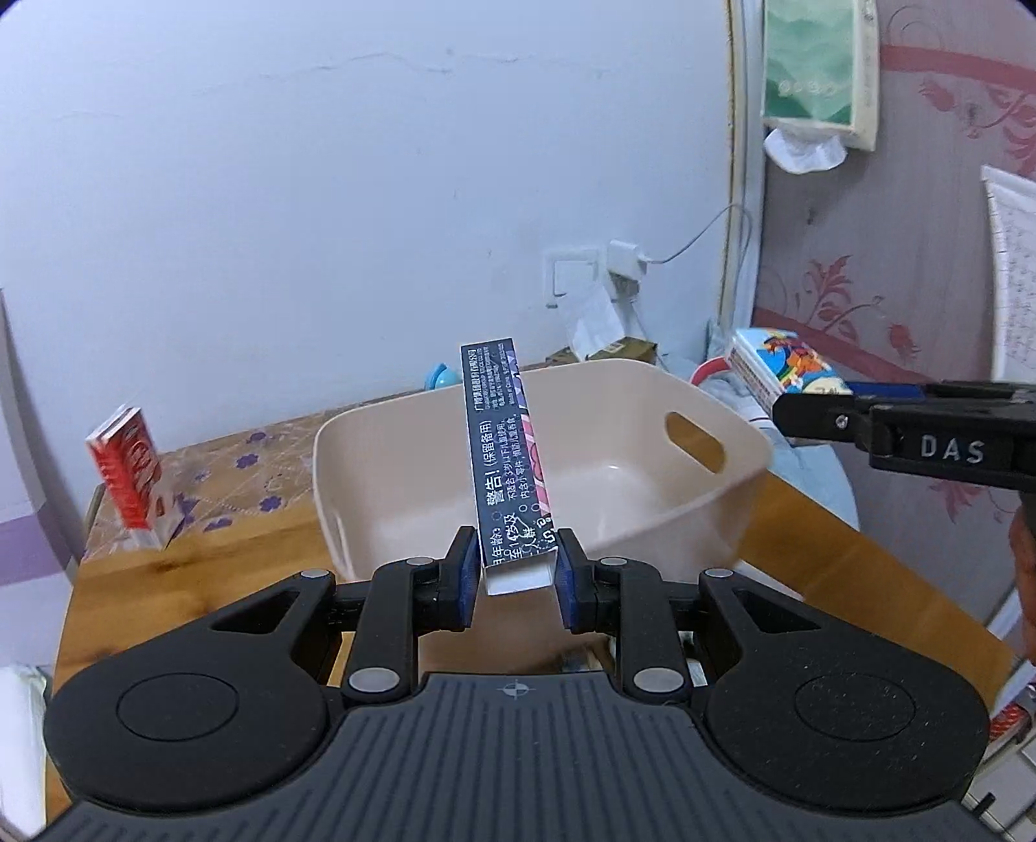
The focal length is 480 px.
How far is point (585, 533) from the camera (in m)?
0.407
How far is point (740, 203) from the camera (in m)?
0.763
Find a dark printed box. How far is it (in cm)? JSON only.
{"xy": [516, 527], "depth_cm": 14.2}
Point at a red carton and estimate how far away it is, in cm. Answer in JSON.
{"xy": [120, 445], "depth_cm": 31.8}
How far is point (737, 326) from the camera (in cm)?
86.5
